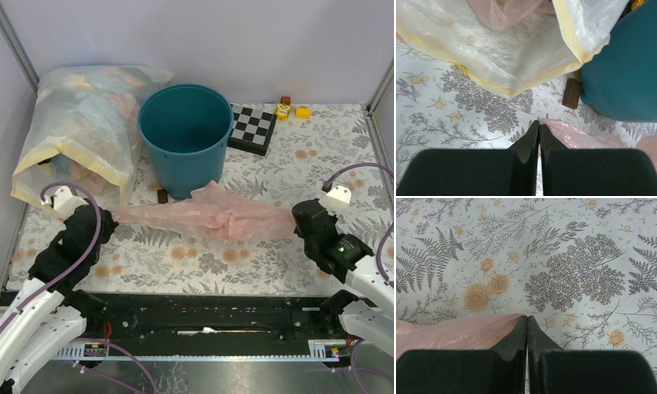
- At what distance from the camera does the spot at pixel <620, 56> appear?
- It's roughly 10.3 inches from the lens.
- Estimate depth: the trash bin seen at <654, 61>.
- I'd estimate 8.4 inches.
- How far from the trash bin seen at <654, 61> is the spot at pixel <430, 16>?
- That's roughly 12.8 inches.
